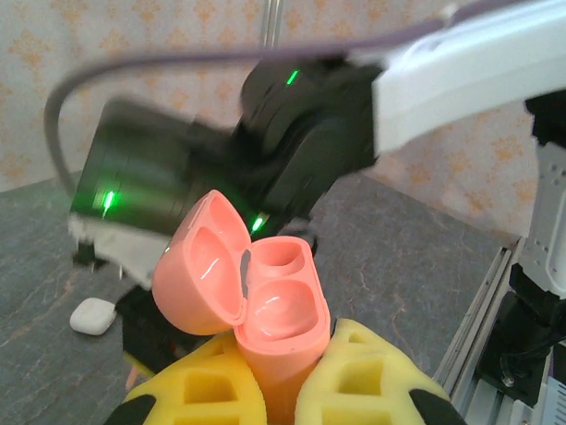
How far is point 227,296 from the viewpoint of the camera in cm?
8.0

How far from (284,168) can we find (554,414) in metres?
0.490

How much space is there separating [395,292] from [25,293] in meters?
0.517

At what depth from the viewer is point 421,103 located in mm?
200

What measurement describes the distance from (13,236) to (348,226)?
550mm

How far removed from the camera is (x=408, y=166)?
0.859 metres

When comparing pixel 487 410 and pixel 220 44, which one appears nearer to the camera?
pixel 487 410

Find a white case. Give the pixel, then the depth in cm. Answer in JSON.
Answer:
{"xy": [92, 316], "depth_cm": 42.2}

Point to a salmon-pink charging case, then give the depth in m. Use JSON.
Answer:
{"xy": [279, 305], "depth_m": 0.088}

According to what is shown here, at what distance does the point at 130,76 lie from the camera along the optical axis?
0.722m

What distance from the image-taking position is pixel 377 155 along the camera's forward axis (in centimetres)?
20.5

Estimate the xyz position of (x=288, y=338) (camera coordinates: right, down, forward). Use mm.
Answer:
(1, 26, 74)

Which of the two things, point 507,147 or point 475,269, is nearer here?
point 475,269

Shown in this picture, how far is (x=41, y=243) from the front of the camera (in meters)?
0.531

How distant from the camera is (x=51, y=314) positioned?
439 millimetres

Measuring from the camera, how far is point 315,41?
0.888m

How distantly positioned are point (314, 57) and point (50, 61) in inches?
22.92

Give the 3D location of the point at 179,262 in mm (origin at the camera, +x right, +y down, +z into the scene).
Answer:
(-20, 10, 69)

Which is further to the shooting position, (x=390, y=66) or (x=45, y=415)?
(x=45, y=415)
